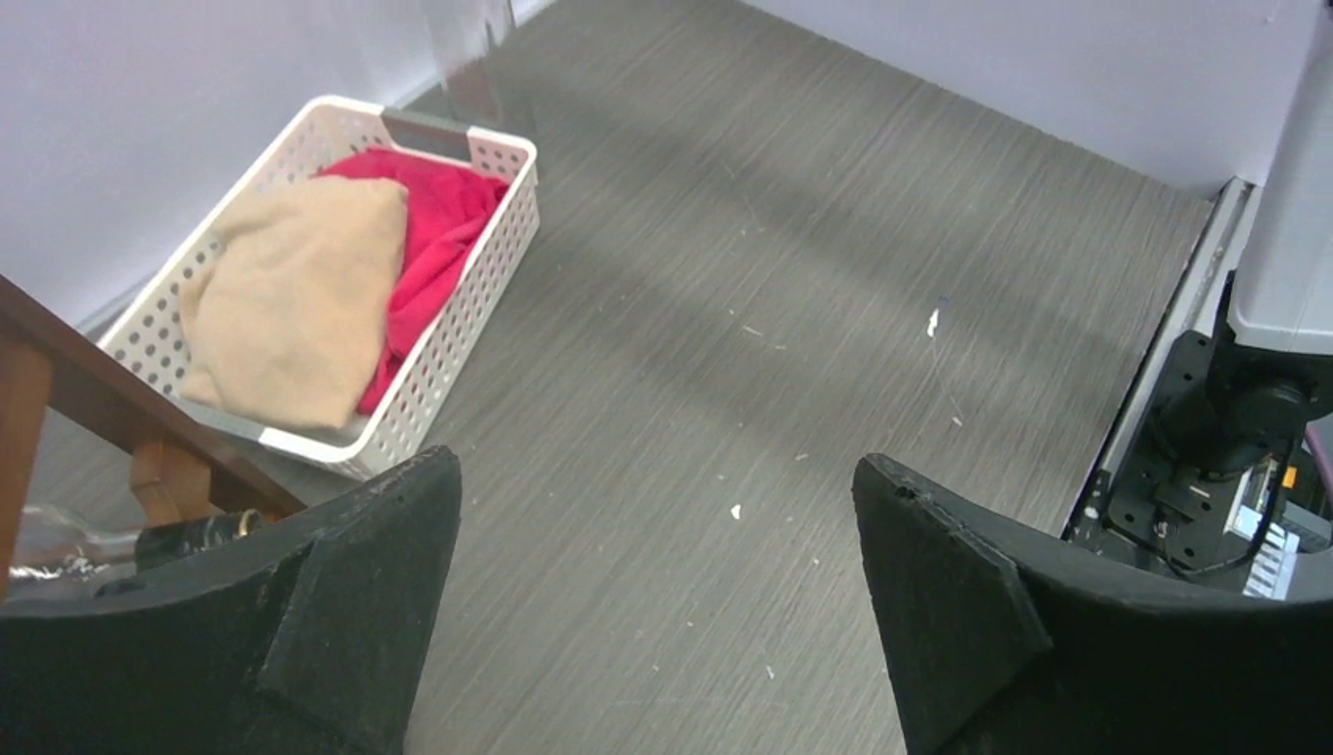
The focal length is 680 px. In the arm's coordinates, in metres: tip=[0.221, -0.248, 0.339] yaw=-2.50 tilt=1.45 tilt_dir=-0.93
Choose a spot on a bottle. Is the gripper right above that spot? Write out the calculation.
Bottle: at (71, 557)
Spot straight below the gripper: (670, 695)
Offset right in the picture ≈ -0.259 m
Offset up in the picture ≈ 0.030 m
Picture right, in the arm's axes = (cos(yaw), sin(yaw)) = (cos(-2.50), sin(-2.50)) = (-0.801, -0.598)
Picture up, in the arm's axes = (-sin(yaw), cos(yaw)) = (0.598, -0.801)
Move = offset right × picture right + offset up × picture up = -0.259 × (-0.801, -0.598) + 0.030 × (0.598, -0.801) = (0.225, 0.131) m
New position = tip + move = (0.221, -0.248) + (0.225, 0.131) = (0.446, -0.117) m
Length of the move = √(0.225² + 0.131²) = 0.260 m
Lined up (within 0.02 m)? 0.260 ≥ 0.02, so no
